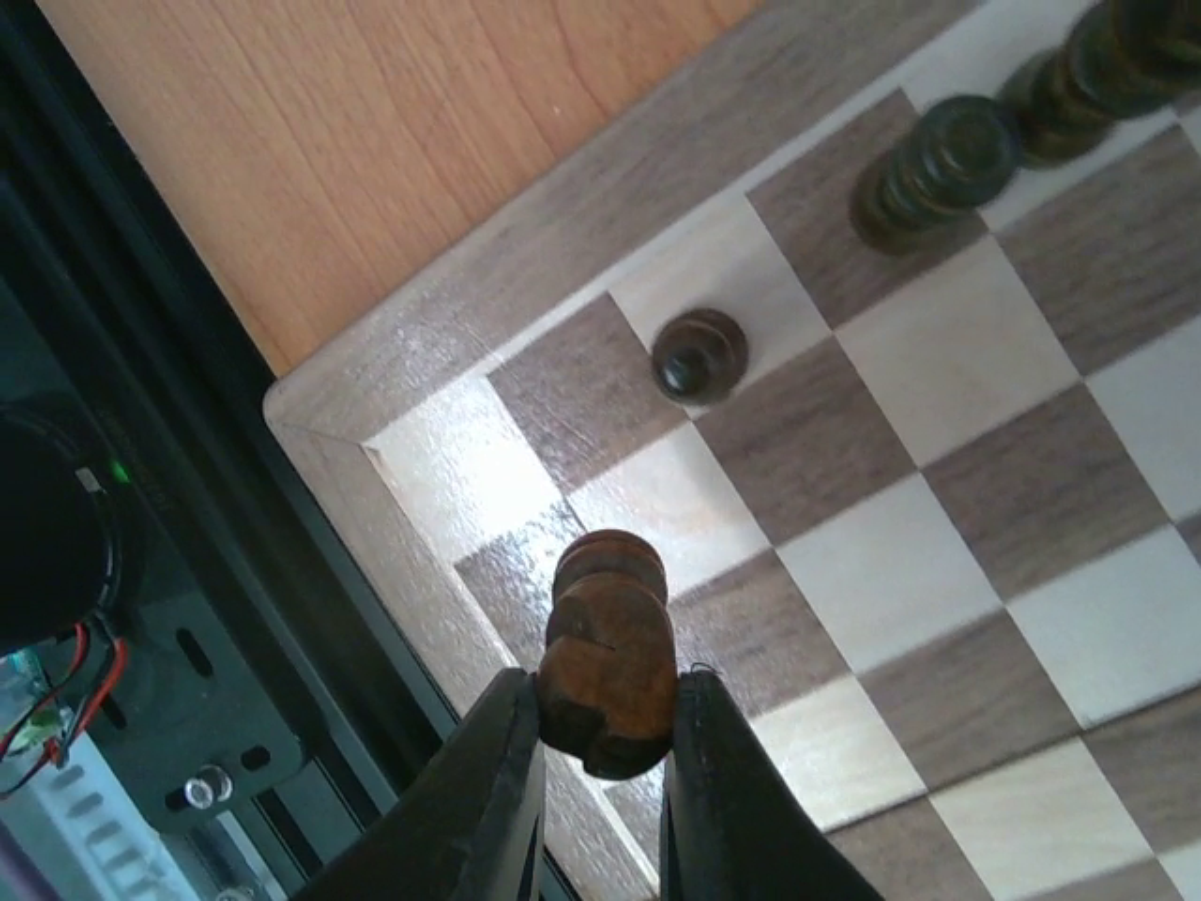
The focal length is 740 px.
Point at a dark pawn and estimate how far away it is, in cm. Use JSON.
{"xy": [957, 160], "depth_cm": 8.3}
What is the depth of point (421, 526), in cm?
16.0
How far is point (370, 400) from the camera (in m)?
0.157
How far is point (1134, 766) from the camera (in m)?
0.135
